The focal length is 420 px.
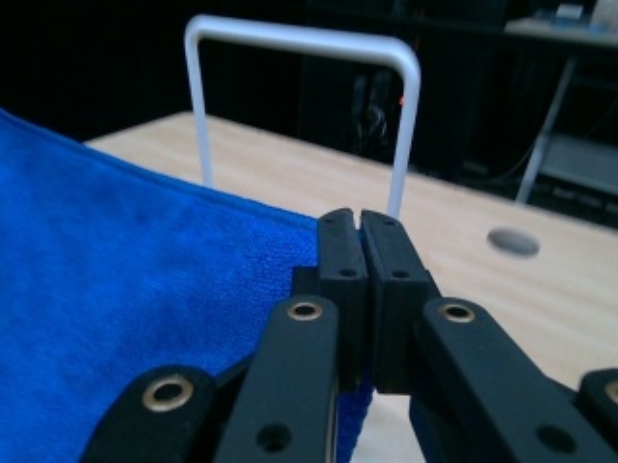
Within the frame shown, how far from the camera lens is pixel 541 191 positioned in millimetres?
1885

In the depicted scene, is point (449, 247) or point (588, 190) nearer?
point (449, 247)

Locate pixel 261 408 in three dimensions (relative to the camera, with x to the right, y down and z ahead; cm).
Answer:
(-0.6, 2.2, 5.3)

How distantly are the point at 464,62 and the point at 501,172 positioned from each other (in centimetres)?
64.4

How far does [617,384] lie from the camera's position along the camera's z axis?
0.056 metres

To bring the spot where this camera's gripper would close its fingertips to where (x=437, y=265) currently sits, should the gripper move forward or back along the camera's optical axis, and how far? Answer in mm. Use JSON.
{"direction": "forward", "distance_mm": 264}

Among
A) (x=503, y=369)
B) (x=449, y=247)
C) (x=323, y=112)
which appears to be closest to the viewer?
(x=503, y=369)

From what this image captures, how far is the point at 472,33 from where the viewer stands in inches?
37.44

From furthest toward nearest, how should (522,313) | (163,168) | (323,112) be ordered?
(323,112) → (163,168) → (522,313)

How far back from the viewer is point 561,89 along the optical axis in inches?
53.27

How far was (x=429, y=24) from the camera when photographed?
1002 millimetres

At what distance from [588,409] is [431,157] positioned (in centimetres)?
185.1

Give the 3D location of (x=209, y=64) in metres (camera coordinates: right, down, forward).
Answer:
(-0.342, -0.577, 1.455)

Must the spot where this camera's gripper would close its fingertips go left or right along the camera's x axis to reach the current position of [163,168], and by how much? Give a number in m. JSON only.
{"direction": "left", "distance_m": 0.195}

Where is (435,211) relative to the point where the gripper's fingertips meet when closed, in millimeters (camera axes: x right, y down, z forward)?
(128, -29, 347)

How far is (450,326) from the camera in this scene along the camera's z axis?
66 mm

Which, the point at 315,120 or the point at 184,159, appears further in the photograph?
the point at 315,120

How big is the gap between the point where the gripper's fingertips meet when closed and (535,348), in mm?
251

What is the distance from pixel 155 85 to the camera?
1.423m

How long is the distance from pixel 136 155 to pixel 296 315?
55.5 cm

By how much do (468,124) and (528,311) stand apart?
4.338 ft

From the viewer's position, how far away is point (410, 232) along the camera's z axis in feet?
1.383

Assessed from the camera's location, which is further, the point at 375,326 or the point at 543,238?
the point at 543,238

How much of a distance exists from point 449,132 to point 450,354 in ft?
5.645

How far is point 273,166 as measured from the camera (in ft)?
1.790

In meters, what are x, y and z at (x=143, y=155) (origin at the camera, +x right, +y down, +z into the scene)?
(-0.219, -0.102, 0.564)

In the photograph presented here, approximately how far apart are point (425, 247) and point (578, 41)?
0.752 metres
